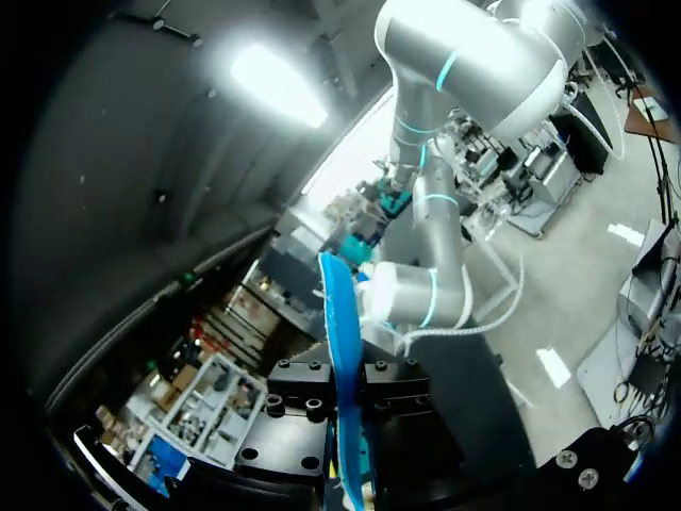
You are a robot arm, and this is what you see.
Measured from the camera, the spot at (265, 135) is 3430 millimetres away.
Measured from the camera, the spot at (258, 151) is 3675 millimetres away.
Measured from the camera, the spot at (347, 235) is 2176 millimetres away.
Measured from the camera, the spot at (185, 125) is 1693 millimetres away.
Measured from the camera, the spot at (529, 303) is 1067 millimetres away.
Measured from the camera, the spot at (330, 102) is 3978 millimetres away.
